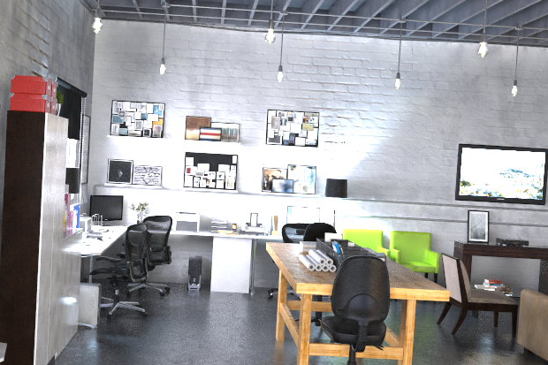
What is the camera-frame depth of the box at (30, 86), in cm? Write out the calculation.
Edge pixels: (11, 84), (56, 86)
Real span across the line of sight ≈ 33.9 cm
Span in the image = √((56 − 11)² + (86 − 84)²) = 45 px
Focal length ≈ 780 px
Distance from the camera = focal length × real span / span in the image = 780 × 33.9 / 45 = 587.6 cm
